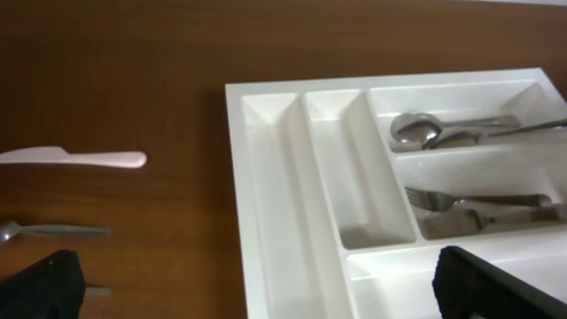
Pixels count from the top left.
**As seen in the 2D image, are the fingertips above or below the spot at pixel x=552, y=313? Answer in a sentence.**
In the 2D image, the fingertips are above the spot at pixel x=552, y=313.

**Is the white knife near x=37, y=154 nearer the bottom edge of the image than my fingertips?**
No.

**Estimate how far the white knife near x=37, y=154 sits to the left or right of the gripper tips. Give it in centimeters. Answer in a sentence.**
The side offset from the fingertips to the white knife works out to 26.7 centimeters to the left.

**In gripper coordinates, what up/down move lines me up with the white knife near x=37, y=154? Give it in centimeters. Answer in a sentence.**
The TCP, moving up or down in the gripper's frame to center on the white knife near x=37, y=154, needs to go 14.1 centimeters down.

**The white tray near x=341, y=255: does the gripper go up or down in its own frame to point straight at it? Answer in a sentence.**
In the tool frame, pointing straight at the white tray near x=341, y=255 requires the gripper to move down.

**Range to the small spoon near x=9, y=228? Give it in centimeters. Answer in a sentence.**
Looking through the camera, the small spoon near x=9, y=228 is about 38.6 centimeters away.

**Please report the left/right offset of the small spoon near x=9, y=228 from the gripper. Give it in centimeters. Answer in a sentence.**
The left-right offset of the small spoon near x=9, y=228 with respect to the end effector is 26.4 centimeters to the left.

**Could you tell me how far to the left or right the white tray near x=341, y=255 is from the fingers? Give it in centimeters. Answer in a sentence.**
Compared with the fingertips, the white tray sits off to the side by 7.5 centimeters to the right.

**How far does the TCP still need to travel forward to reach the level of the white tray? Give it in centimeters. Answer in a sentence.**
The fingertips would draw even with the white tray after a forward move of 19.3 centimeters.

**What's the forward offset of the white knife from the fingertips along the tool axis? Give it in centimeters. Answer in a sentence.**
Moving straight along its axis, the tool tip reaches the level of the white knife after 31.4 centimeters.

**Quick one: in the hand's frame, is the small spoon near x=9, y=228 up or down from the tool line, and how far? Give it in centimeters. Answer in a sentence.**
The TCP, moving up or down in the tool frame to center on the small spoon near x=9, y=228, needs to go 18.5 centimeters down.

